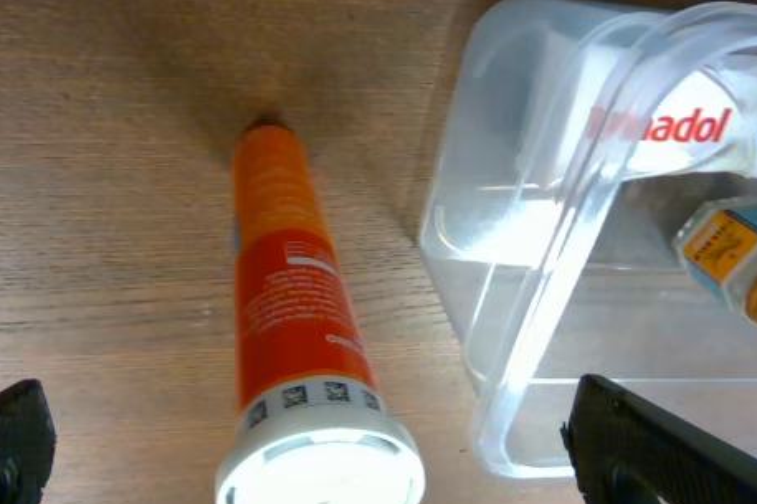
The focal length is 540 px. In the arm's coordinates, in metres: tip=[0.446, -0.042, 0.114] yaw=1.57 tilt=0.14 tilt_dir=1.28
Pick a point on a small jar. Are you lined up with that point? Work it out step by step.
Small jar: at (756, 256)
Spot straight below the gripper: (310, 407)
Offset right in the picture ≈ 0.190 m
Offset up in the picture ≈ -0.037 m (measured in the arm's xy plane; from this camera angle, the point appears above the landing spot)
Picture right, in the arm's axes = (cos(yaw), sin(yaw)) = (cos(1.57), sin(1.57)) = (0.001, 1.000)
Picture up, in the arm's axes = (-sin(yaw), cos(yaw)) = (-1.000, 0.001)
Move = offset right × picture right + offset up × picture up = 0.190 × (0.001, 1.000) + (-0.037) × (-1.000, 0.001) = (0.037, 0.190) m
Goal = tip + move = (0.446, -0.042) + (0.037, 0.190) = (0.483, 0.148) m
Distance to move = √(0.037² + 0.190²) = 0.194 m
Lined up (within 0.02 m)? 0.194 ≥ 0.02, so no
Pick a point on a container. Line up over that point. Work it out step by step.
Container: at (572, 265)
Spot straight below the gripper: (310, 407)
Offset right in the picture ≈ 0.063 m
Offset up in the picture ≈ 0.008 m
Picture right, in the arm's axes = (cos(yaw), sin(yaw)) = (cos(1.57), sin(1.57)) = (0.001, 1.000)
Picture up, in the arm's axes = (-sin(yaw), cos(yaw)) = (-1.000, 0.001)
Move = offset right × picture right + offset up × picture up = 0.063 × (0.001, 1.000) + 0.008 × (-1.000, 0.001) = (-0.008, 0.063) m
Goal = tip + move = (0.446, -0.042) + (-0.008, 0.063) = (0.438, 0.021) m
Distance to move = √((-0.008)² + 0.063²) = 0.064 m
Already lined up (within 0.02 m)? 0.064 ≥ 0.02, so no
